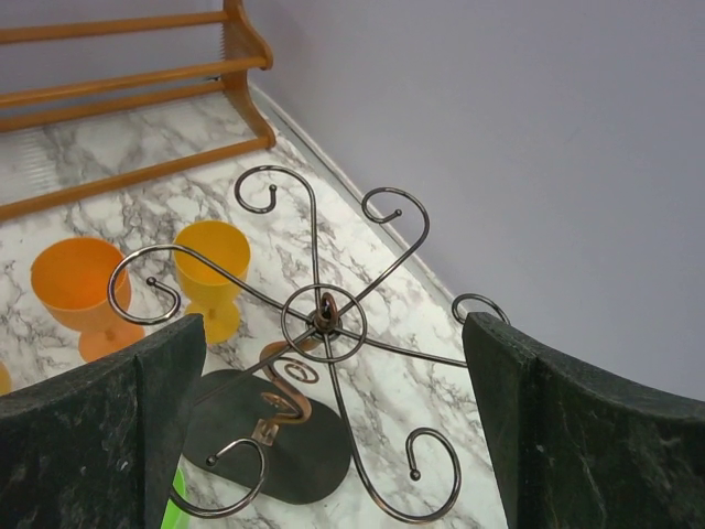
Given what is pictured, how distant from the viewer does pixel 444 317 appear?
0.707m

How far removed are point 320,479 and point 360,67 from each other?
0.596 metres

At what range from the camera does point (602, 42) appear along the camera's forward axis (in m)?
0.433

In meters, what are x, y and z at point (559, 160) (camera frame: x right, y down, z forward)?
(0.245, -0.127, 0.516)

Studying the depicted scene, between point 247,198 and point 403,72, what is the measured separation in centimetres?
32.1

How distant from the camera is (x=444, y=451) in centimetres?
59.2

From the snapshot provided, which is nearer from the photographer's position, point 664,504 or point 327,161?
point 664,504

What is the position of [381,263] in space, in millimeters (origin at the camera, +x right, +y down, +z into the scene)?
(46, -4, 735)

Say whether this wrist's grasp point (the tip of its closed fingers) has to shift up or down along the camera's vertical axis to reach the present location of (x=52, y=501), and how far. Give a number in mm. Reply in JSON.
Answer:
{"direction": "down", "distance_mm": 21}

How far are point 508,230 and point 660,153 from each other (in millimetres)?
209

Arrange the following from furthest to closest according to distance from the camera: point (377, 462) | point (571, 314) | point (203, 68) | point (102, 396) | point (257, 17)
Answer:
1. point (257, 17)
2. point (203, 68)
3. point (571, 314)
4. point (377, 462)
5. point (102, 396)

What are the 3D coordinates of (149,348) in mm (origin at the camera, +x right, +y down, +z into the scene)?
(-51, 21, 108)

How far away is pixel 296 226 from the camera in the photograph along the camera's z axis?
2.391ft

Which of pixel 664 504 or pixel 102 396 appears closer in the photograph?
pixel 664 504

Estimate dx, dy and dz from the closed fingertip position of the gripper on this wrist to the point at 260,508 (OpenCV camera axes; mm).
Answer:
(-101, 258, 342)

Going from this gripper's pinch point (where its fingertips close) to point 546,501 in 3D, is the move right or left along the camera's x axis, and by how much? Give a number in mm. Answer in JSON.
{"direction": "right", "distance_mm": 47}

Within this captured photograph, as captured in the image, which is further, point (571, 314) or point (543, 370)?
point (571, 314)

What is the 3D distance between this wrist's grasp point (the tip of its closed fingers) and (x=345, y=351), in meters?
0.490

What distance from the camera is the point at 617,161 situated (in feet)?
1.540

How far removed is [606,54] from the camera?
434mm

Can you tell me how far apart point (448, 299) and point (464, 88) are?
0.333 meters

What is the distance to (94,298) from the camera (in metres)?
0.463

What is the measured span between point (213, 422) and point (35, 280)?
24.2cm

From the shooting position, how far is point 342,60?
0.707m

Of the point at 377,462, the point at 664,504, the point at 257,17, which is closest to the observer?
the point at 664,504

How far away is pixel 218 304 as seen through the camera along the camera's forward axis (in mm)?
496

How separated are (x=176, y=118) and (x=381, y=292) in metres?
0.491
